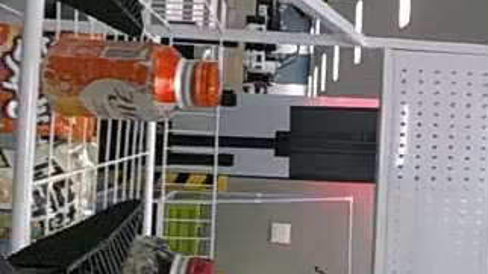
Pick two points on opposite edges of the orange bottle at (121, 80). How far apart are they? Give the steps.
Actual size ≈ 13.3 cm
Opposite edges: (42, 77), (218, 84)
Apparent size = √((218 − 42)² + (84 − 77)²) = 176 px
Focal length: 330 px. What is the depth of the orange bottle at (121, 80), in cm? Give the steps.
Distance = focal length × actual size ÷ apparent size = 330 × 13.3 ÷ 176 = 24.9 cm
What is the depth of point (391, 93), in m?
0.487
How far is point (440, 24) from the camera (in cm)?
330.1
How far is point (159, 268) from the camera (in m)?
0.257
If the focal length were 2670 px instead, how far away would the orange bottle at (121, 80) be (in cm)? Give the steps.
Distance = focal length × actual size ÷ apparent size = 2670 × 13.3 ÷ 176 = 201.8 cm
